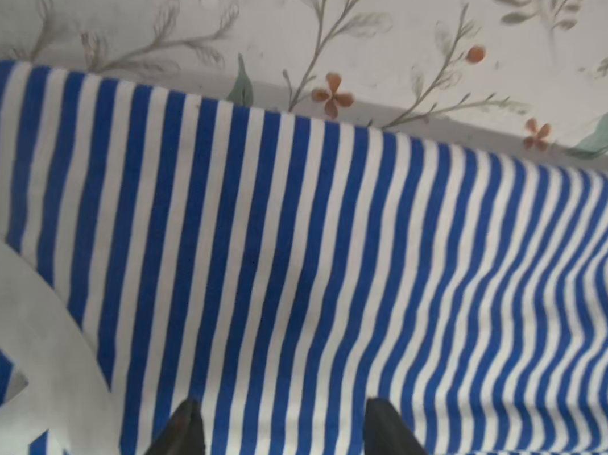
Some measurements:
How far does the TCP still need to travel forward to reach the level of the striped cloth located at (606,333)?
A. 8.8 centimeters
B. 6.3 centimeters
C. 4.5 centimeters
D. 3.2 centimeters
C.
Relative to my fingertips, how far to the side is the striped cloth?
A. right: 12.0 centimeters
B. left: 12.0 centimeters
A.
